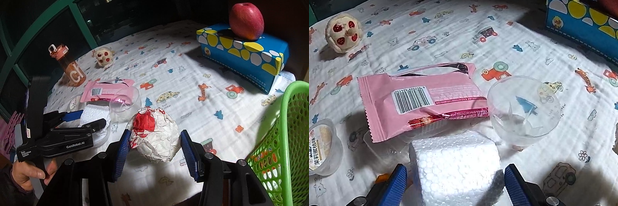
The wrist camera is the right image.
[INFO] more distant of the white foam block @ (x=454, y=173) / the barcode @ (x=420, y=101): the barcode
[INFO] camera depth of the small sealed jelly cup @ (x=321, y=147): 16.2cm
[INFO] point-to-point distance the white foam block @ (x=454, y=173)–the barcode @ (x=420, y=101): 6.5cm
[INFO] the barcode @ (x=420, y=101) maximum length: 3.0cm
